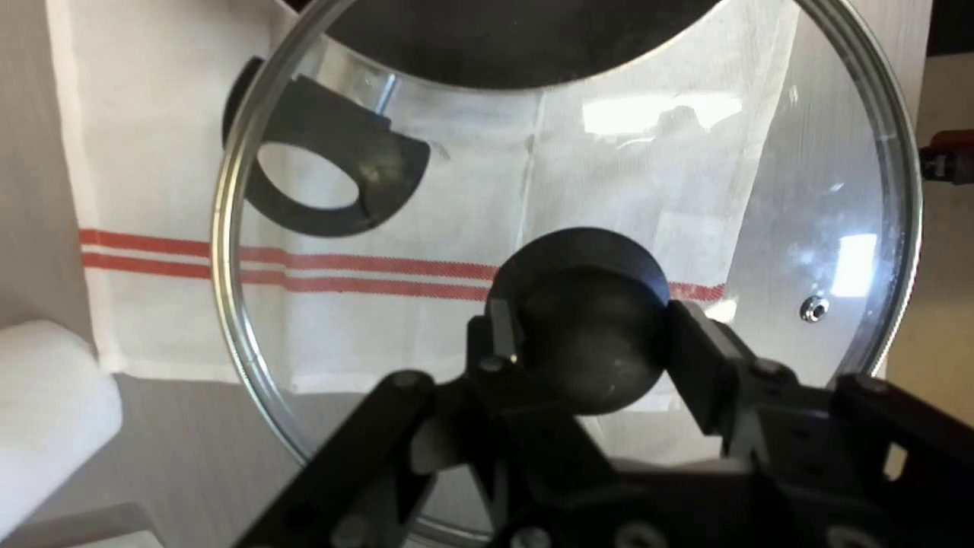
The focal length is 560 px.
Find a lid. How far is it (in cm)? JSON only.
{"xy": [447, 132], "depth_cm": 32.6}
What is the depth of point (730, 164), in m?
0.334
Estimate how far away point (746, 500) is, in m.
0.090
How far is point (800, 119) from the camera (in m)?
0.327
